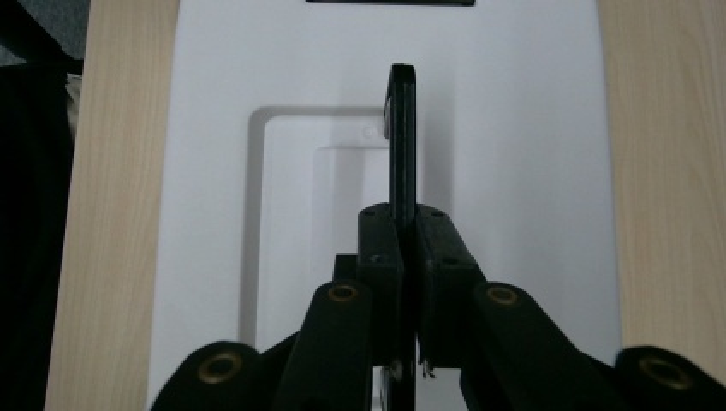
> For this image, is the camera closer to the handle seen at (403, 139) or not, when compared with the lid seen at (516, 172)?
Yep.
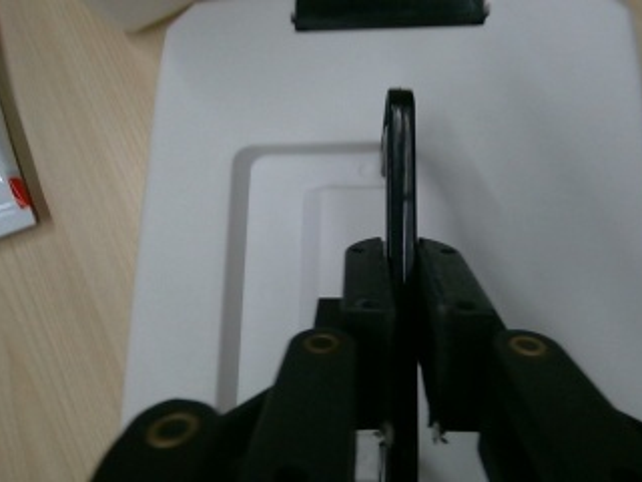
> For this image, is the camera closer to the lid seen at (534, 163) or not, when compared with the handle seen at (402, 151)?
Nope.
